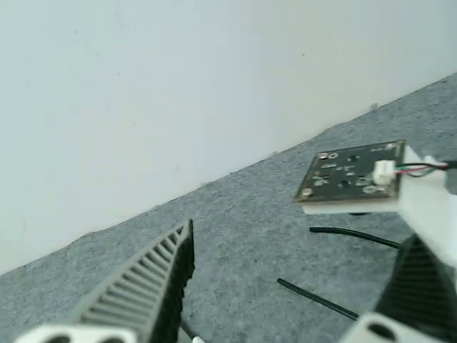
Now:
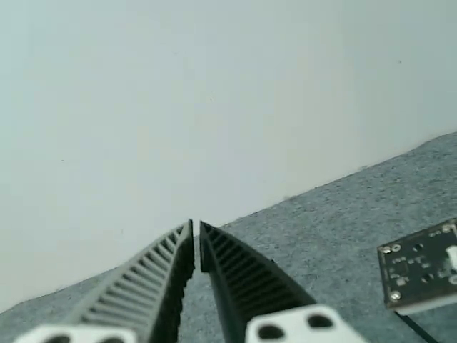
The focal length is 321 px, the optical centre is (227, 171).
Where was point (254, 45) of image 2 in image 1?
[165, 27]
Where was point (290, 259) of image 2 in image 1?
[205, 244]
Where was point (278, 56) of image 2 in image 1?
[191, 41]
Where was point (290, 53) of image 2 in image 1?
[202, 39]
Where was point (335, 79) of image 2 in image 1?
[246, 68]
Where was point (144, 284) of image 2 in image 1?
on the gripper
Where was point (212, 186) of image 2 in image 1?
[125, 174]
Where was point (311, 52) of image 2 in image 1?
[223, 39]
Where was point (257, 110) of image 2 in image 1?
[171, 96]
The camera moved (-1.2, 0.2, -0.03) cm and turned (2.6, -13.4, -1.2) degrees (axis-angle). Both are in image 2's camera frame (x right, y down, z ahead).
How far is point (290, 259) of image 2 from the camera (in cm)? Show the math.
Match in image 1: (205, 244)
Lens distortion: small
With the camera's turn undone = (205, 244) rotated by (-2.6, 13.4, 1.2) degrees = (279, 261)
Shift in x = 279 − 290 = -11 px
Pixels from centre = 279 − 227 = 52 px
Depth = (focal length × move right − pixels from centre × move ahead) / shift = (321 × (-1.2) − 52 × (-0.03)) / (-11) = (-385.2 − (-1.56)) / (-11) = -383.64 / (-11) = 34.9 cm
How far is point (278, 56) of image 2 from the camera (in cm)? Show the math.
Match in image 1: (191, 41)
Lens distortion: small
With the camera's turn undone = (191, 41) rotated by (-2.6, 13.4, 1.2) degrees = (269, 58)
Shift in x = 269 − 278 = -9 px, too small to triangulate
Estimated depth ≈ 42.1 cm
